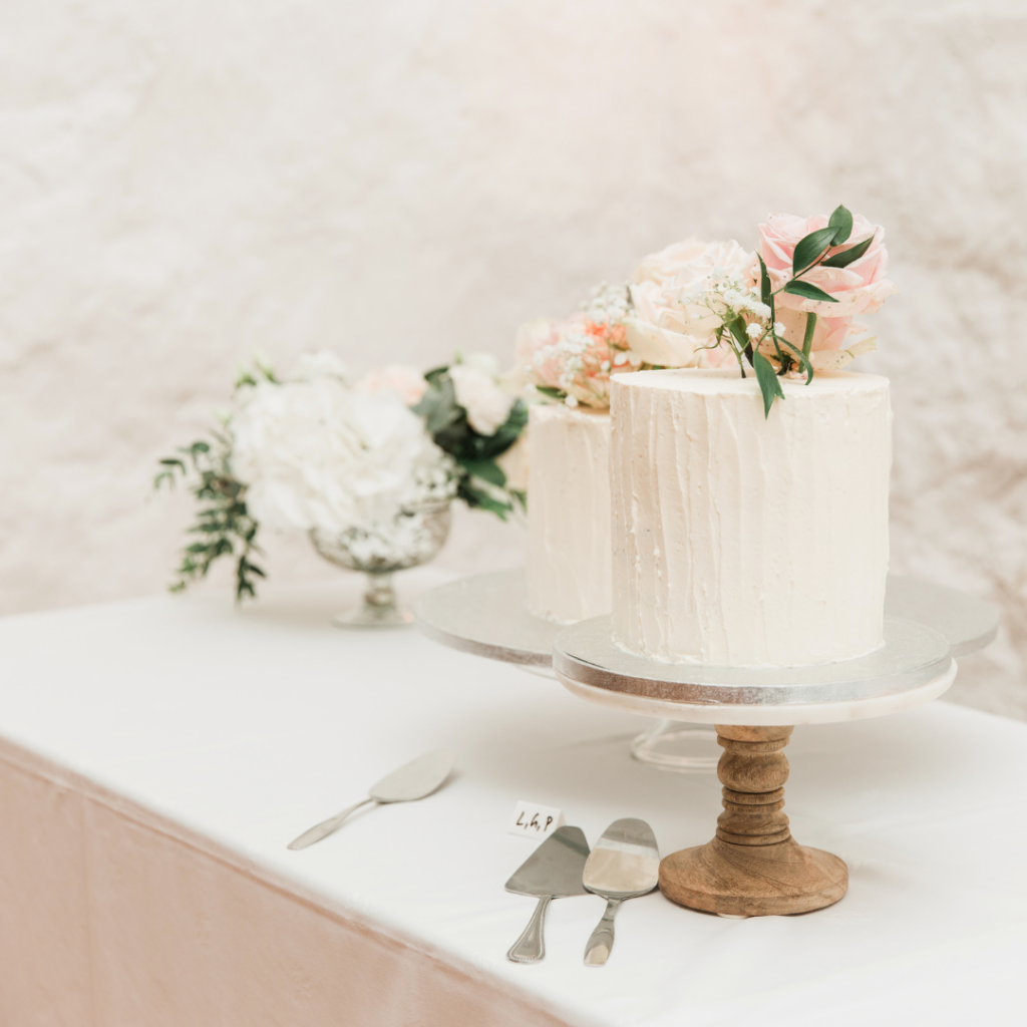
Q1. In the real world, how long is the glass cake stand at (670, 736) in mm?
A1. 400

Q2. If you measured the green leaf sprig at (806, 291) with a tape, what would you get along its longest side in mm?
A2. 119

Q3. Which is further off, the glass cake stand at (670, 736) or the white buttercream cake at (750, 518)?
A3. glass cake stand

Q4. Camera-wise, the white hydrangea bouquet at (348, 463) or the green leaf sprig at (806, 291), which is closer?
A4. green leaf sprig

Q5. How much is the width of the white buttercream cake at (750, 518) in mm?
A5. 166

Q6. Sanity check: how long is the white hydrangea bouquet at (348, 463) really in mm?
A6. 333

